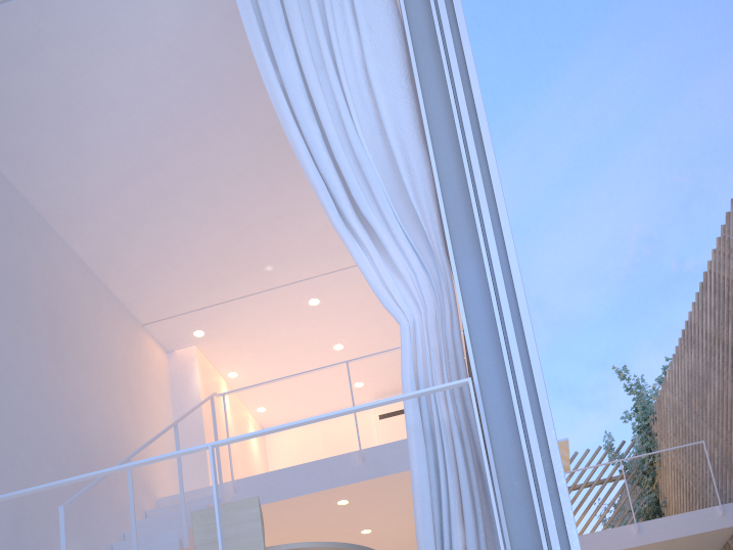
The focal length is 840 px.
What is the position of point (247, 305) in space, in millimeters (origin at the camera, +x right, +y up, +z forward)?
(-631, -162, 4811)

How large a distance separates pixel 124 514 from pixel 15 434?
0.76 m

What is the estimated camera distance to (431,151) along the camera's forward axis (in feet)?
8.01

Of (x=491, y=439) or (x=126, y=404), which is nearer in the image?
(x=491, y=439)

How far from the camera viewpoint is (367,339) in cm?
521

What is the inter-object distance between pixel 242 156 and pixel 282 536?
1.81 metres

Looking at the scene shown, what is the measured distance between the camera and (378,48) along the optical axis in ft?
9.30

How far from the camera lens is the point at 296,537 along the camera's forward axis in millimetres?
4451

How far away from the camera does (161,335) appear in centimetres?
492

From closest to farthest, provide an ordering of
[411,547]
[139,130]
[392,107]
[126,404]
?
[392,107] < [139,130] < [126,404] < [411,547]

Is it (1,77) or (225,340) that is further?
(225,340)

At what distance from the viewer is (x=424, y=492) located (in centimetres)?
201

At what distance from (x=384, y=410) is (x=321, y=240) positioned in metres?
1.58

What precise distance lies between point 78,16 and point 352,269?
5.59 feet

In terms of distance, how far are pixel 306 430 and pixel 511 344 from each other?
388 centimetres

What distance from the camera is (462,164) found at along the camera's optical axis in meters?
2.49

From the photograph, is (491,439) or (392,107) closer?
(491,439)

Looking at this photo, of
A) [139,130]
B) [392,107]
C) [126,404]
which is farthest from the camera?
[126,404]

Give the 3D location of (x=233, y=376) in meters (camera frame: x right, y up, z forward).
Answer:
(-0.81, -0.59, 5.32)

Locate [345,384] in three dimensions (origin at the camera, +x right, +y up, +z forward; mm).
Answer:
(-143, -663, 5572)

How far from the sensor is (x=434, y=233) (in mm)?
2448

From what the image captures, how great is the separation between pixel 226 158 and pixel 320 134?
1.39m

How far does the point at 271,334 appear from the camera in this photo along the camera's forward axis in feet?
16.6
